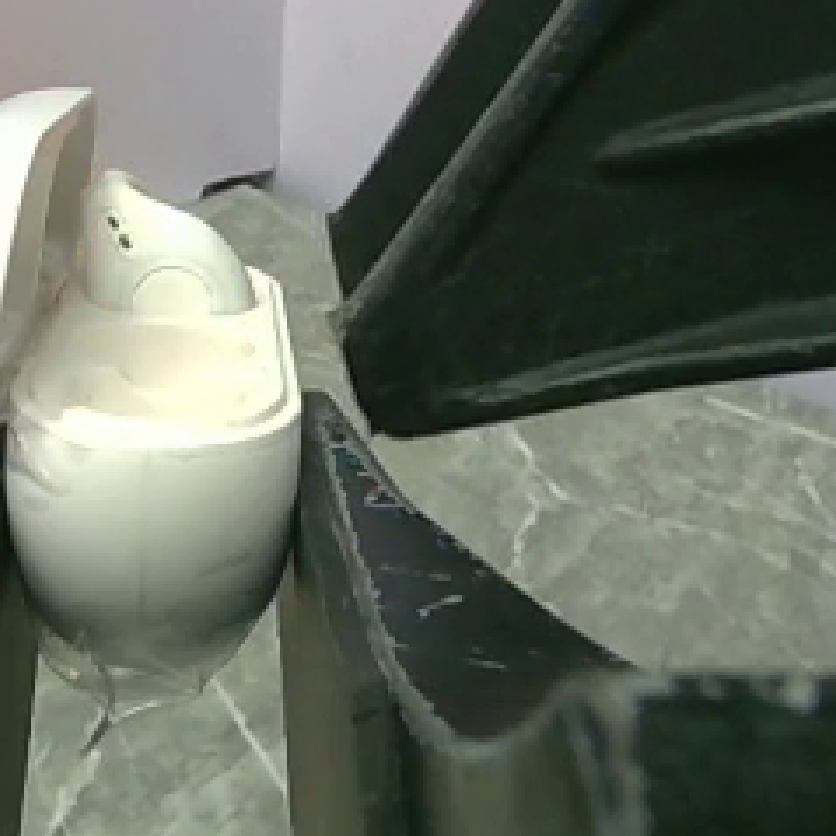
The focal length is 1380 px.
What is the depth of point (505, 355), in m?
0.14
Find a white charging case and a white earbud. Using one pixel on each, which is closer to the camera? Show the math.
White charging case: pixel (148, 421), depth ≈ 10.4 cm
White earbud: pixel (155, 260), depth ≈ 13.4 cm
Depths: 10.4 < 13.4
Closer to the camera: white charging case
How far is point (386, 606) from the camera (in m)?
0.09
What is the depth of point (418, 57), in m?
0.94
